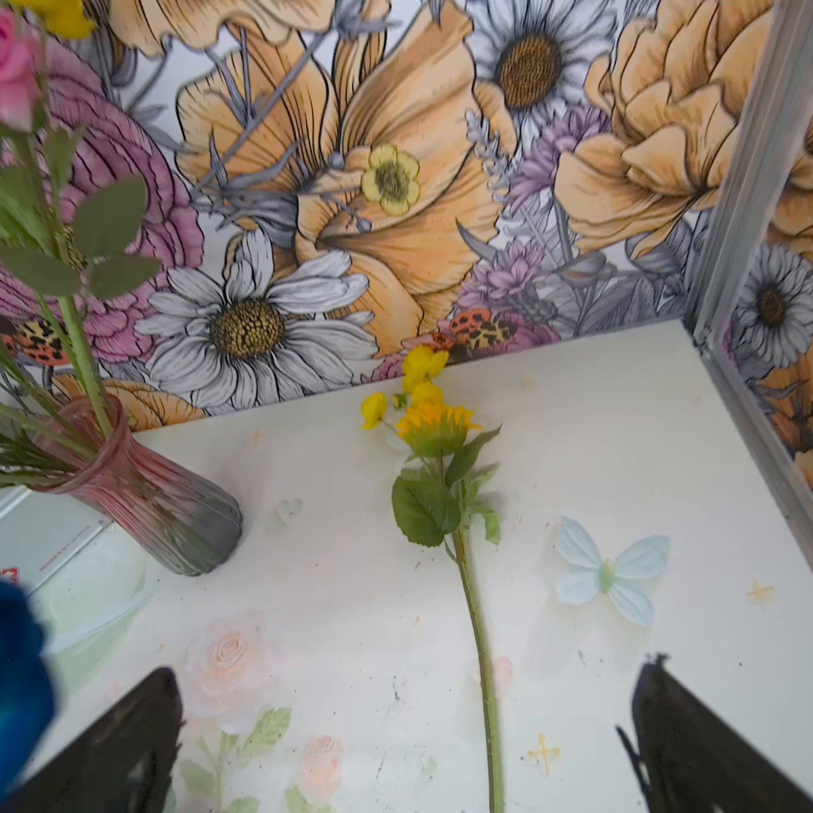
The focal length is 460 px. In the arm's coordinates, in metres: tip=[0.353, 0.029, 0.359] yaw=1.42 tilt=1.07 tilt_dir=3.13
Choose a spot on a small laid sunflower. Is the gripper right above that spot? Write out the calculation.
Small laid sunflower: pixel (438, 426)
Spot straight below the gripper: (512, 738)
Offset right in the picture: about -0.042 m
Offset up in the picture: about 0.259 m
Picture right, in the arm's axes = (cos(yaw), sin(yaw)) = (cos(1.42), sin(1.42)) = (0.150, 0.989)
Picture up, in the arm's axes = (-sin(yaw), cos(yaw)) = (-0.989, 0.150)
Move = offset right * picture right + offset up * picture up = -0.042 * (0.150, 0.989) + 0.259 * (-0.989, 0.150) = (-0.262, -0.003) m
Target = tip + move = (0.353, 0.029) + (-0.262, -0.003) = (0.091, 0.026) m
Length of the move = sqrt((-0.262)^2 + (-0.003)^2) = 0.262 m
Lined up (within 0.02 m)? 0.262 >= 0.02, so no
